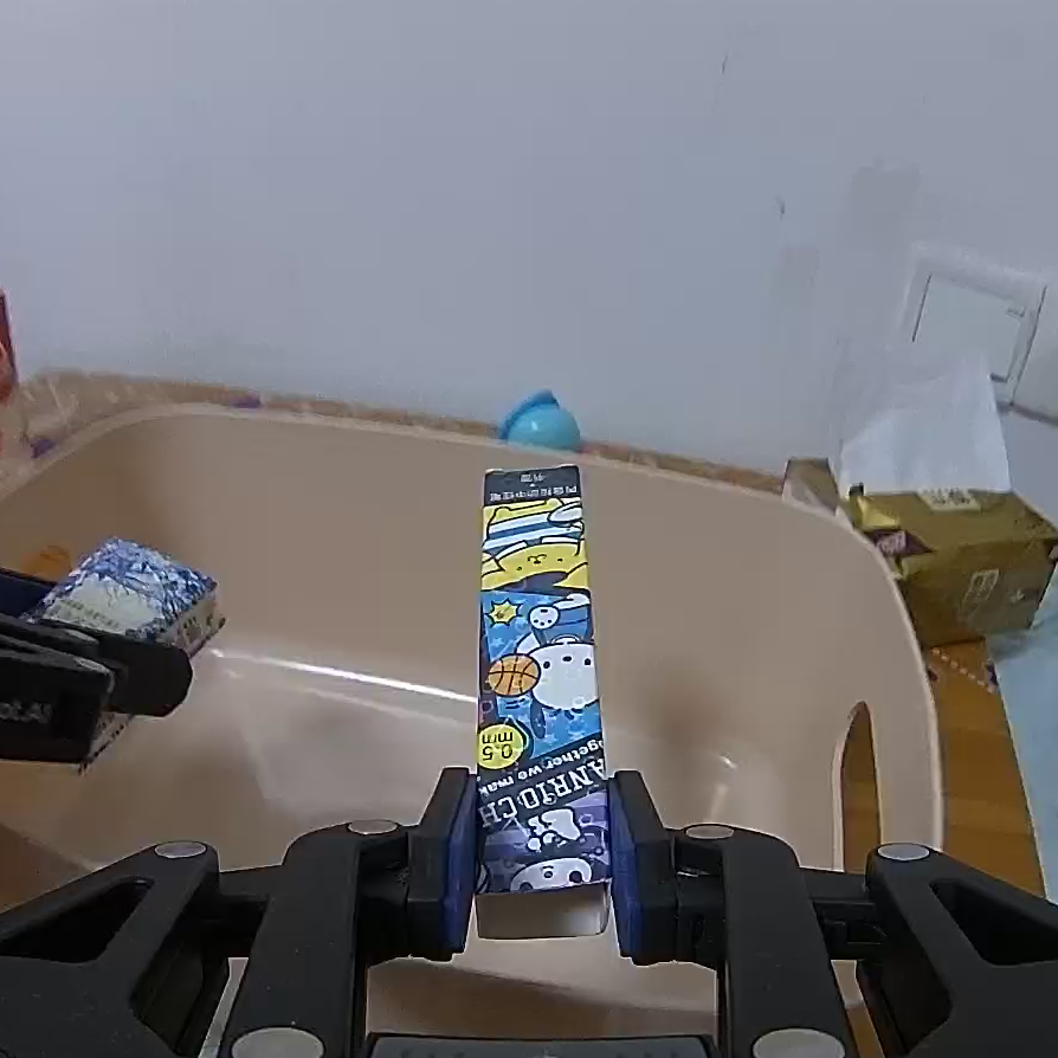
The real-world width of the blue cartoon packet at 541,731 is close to 2.0 cm.
